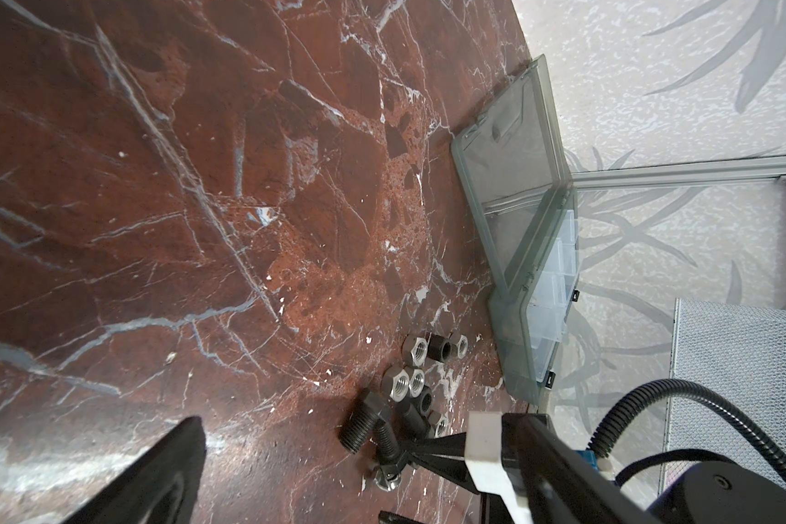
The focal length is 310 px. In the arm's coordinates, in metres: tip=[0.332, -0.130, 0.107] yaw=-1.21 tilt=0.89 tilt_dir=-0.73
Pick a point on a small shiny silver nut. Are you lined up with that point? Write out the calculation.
Small shiny silver nut: pixel (394, 384)
Where the gripper would land if it went straight down: (218, 352)
Offset right in the image ≈ 0.138 m
Offset up in the image ≈ -0.063 m
Image right, in the arm's axes = (cos(yaw), sin(yaw)) = (cos(-1.21), sin(-1.21)) = (0.353, -0.936)
Image up, in the arm's axes = (-sin(yaw), cos(yaw)) = (0.936, 0.353)
Move = offset right * image right + offset up * image up = 0.138 * (0.353, -0.936) + (-0.063) * (0.936, 0.353) = (-0.010, -0.151) m
New position = tip + move = (0.332, -0.130) + (-0.010, -0.151) = (0.322, -0.281) m
Length of the move = sqrt((-0.010)^2 + (-0.151)^2) = 0.151 m
Lined up (within 0.02 m)? 0.151 >= 0.02, so no
